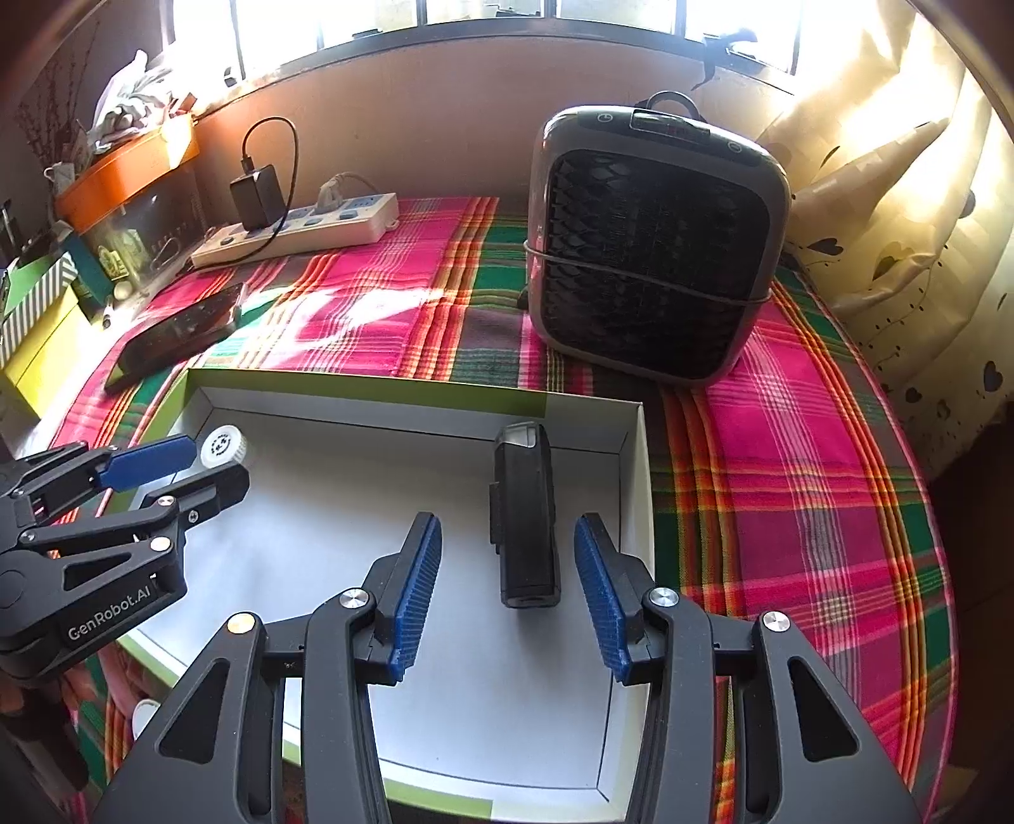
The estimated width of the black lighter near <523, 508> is 0.023 m.
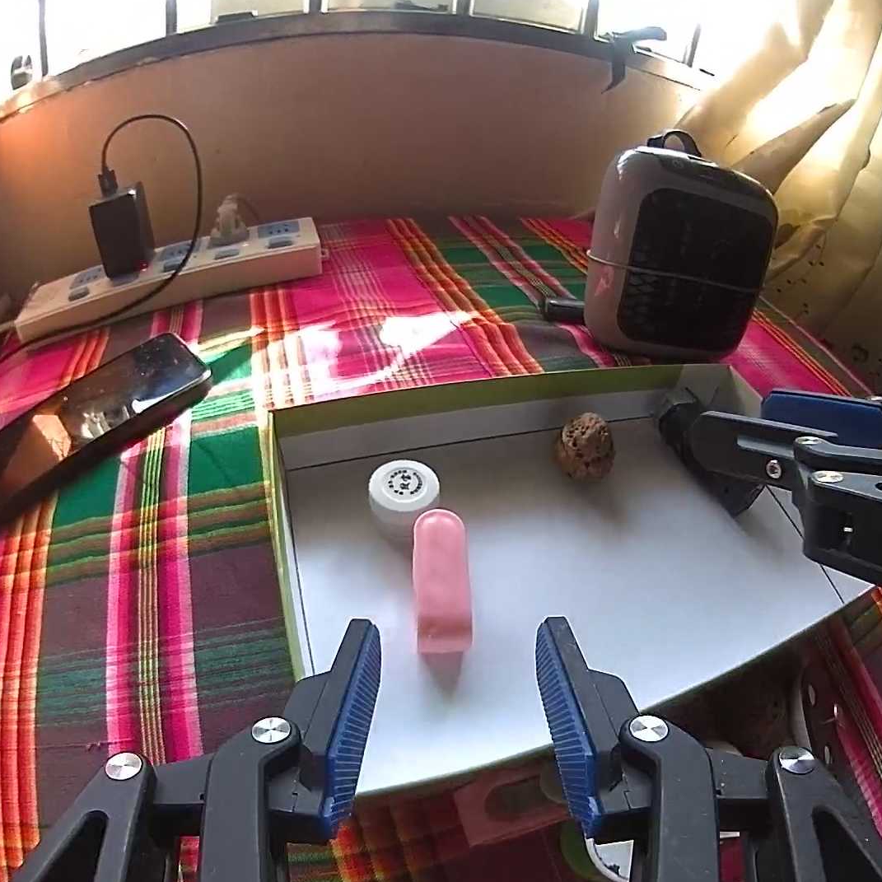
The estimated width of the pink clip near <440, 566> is 0.018 m.
